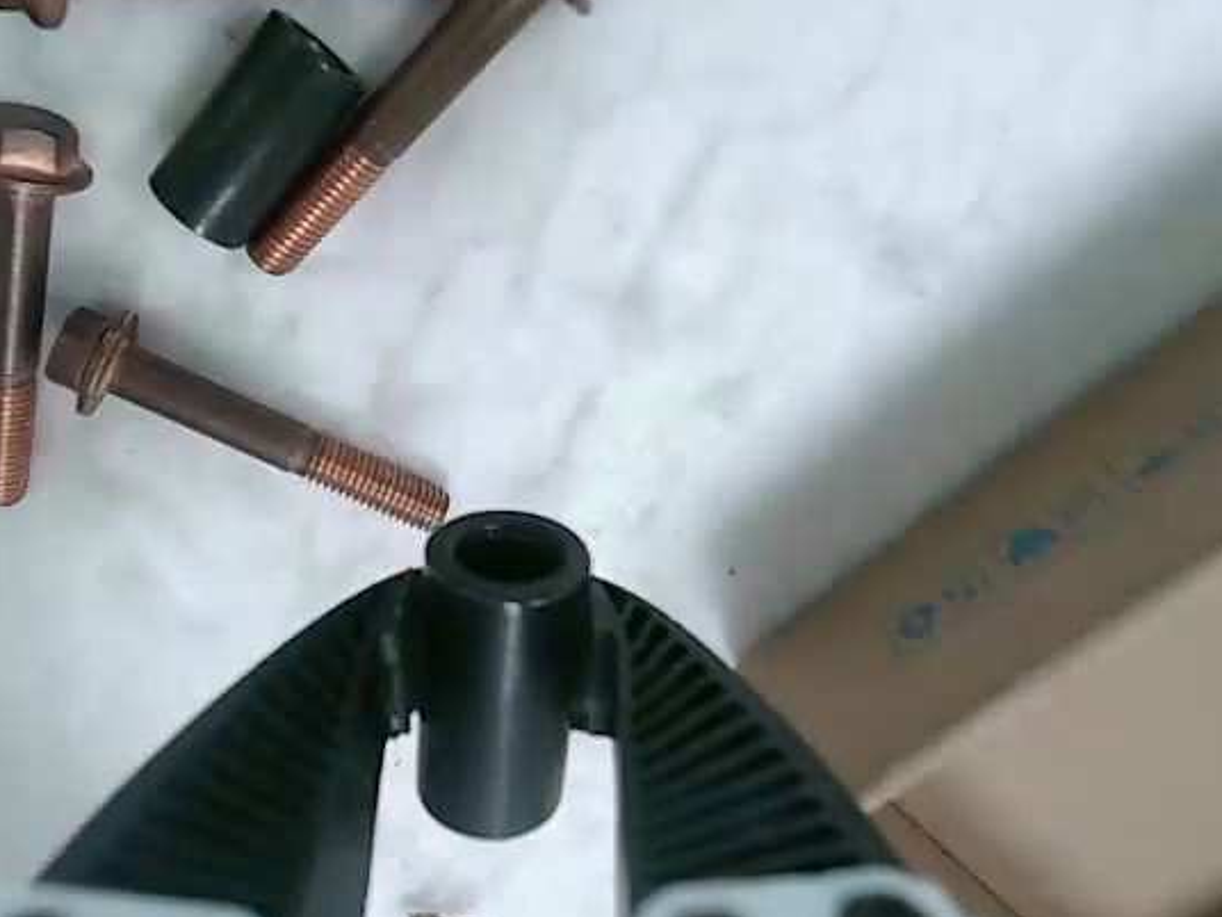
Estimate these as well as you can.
How far away from the viewer does the bolt sit? Answer in a sentence.
The camera is 15.2 centimetres from the bolt.
Edge to edge, how wide is the black sleeve? Answer in a sentence.
That'd be about 2.7 centimetres.
Compute the depth of the cardboard box in camera coordinates. Tell me briefly.
Estimated at 15.5 centimetres.
What's the span of the black sleeve along its longest direction? Answer in a sentence.
My estimate is 4.2 centimetres.
how far away is the bolt at (436, 80) from the black sleeve at (504, 696)
Tell me briefly.
Best guess: 9.0 centimetres.
